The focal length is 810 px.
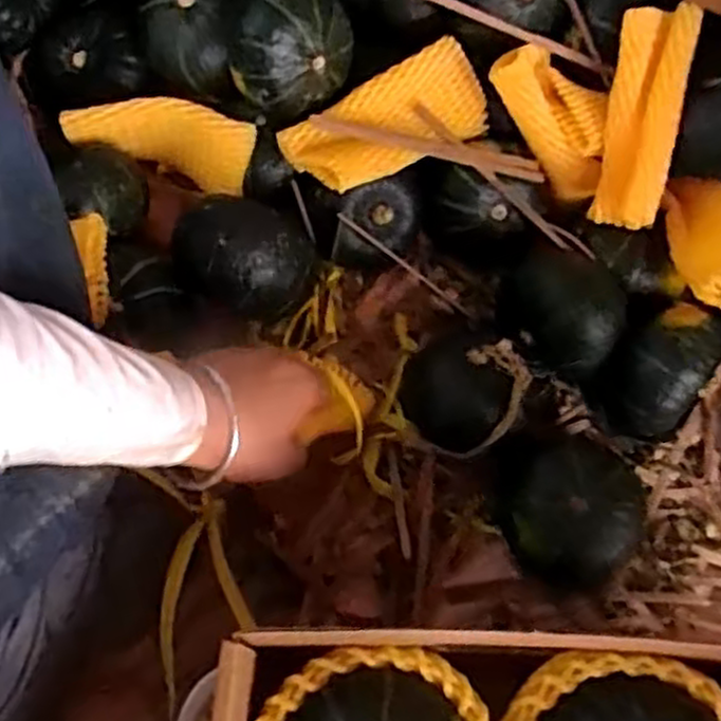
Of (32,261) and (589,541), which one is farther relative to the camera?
(589,541)

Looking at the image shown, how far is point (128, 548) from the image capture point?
0.489 meters

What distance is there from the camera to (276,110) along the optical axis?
1.811 ft

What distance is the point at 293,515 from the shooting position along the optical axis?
0.543 metres

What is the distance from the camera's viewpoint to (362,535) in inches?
20.79

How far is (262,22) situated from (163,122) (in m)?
0.101

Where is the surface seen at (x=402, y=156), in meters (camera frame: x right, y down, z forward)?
(0.028, -0.138, 0.549)

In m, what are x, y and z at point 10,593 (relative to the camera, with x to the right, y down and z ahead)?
(-0.168, 0.112, 0.387)

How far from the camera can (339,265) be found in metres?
0.602

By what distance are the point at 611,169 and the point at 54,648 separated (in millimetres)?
459

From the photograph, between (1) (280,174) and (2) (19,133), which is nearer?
(2) (19,133)

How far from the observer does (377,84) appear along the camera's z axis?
56.0 centimetres

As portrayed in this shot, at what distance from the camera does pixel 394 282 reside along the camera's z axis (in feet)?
2.011

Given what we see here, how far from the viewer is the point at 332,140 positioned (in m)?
0.544

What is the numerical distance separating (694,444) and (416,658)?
28.1 cm

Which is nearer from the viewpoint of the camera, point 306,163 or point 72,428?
point 72,428

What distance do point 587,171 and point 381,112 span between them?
14.8 cm

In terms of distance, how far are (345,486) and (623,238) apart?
0.838 ft

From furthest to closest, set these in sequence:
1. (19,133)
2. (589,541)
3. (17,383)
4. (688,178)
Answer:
(688,178), (589,541), (19,133), (17,383)

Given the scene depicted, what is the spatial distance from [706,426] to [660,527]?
0.075 metres

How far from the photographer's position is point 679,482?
54.4 cm

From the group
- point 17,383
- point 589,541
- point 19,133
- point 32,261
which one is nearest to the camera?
point 17,383

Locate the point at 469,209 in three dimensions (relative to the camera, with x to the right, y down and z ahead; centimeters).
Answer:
(7.8, -10.8, 58.2)
